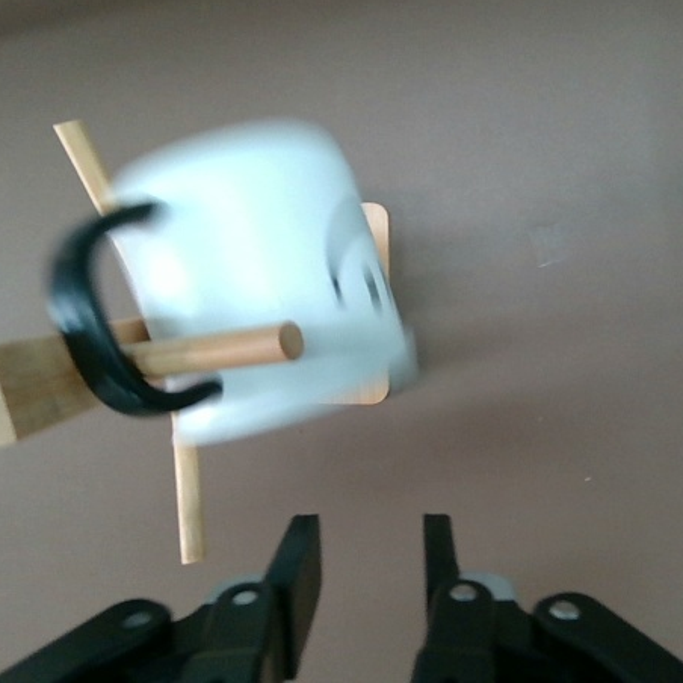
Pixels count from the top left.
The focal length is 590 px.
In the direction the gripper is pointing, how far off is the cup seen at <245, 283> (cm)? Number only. 1.5
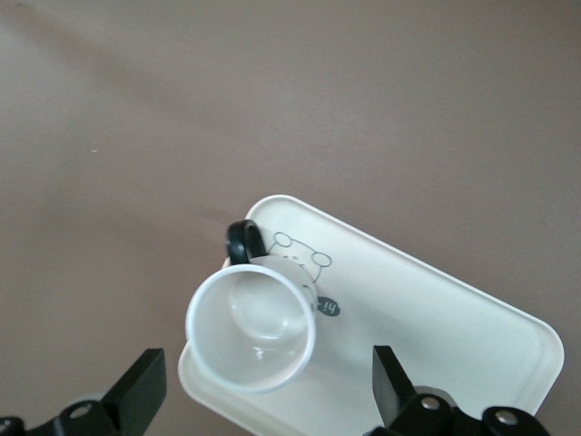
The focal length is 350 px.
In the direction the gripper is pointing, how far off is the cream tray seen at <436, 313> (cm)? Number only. 15.6
